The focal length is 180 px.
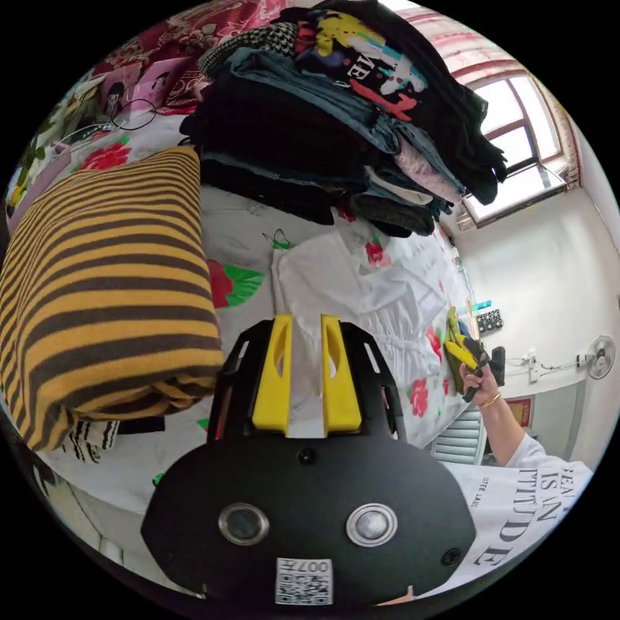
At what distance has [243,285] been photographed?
0.913ft

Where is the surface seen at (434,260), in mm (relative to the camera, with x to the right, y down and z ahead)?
(824, -369, 1024)

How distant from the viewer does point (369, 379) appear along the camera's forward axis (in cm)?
7.7

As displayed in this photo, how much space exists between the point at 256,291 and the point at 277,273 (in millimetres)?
53

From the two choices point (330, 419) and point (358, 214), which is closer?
point (330, 419)

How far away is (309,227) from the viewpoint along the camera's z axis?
40.1 centimetres

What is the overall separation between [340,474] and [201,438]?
0.804 feet

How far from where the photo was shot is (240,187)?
11.89 inches

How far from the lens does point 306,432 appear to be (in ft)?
0.882

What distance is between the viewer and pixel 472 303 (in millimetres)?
1683

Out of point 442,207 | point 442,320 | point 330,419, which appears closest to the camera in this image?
point 330,419

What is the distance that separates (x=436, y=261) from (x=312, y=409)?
125.0cm

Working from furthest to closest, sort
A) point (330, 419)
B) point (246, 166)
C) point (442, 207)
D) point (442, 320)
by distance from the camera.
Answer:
point (442, 320) → point (442, 207) → point (246, 166) → point (330, 419)

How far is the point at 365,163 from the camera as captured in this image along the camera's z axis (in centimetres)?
29.8

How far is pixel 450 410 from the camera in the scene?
65.4 cm

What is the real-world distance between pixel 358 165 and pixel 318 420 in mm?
504

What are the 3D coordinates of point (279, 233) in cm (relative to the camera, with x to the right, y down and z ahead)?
(-6.7, -16.8, 34.6)

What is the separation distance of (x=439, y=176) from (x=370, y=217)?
0.254 meters

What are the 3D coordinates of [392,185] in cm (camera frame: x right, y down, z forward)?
(23.3, -37.9, 41.7)

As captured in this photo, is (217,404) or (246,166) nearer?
(217,404)

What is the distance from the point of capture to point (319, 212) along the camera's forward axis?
405 mm

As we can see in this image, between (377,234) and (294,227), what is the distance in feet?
1.225

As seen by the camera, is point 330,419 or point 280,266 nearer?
point 330,419
